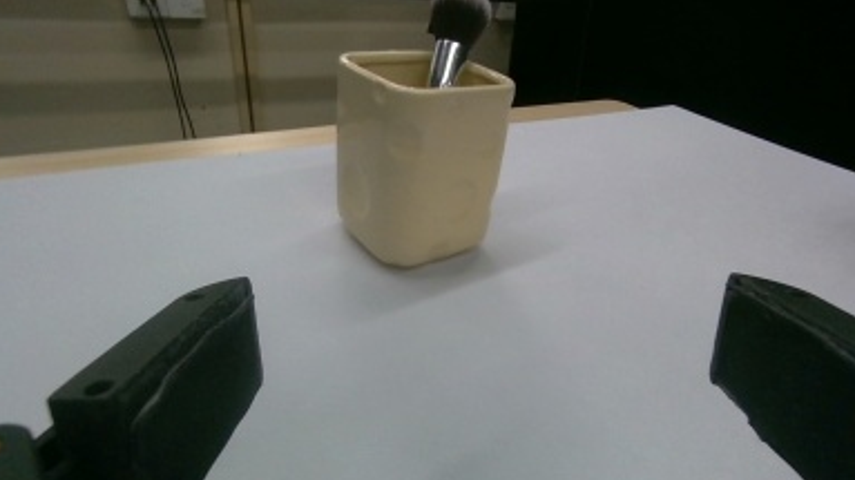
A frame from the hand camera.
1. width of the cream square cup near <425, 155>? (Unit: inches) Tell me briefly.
Something like 3.8 in.
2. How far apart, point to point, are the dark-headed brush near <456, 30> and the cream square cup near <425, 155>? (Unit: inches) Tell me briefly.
Just about 3.5 in.
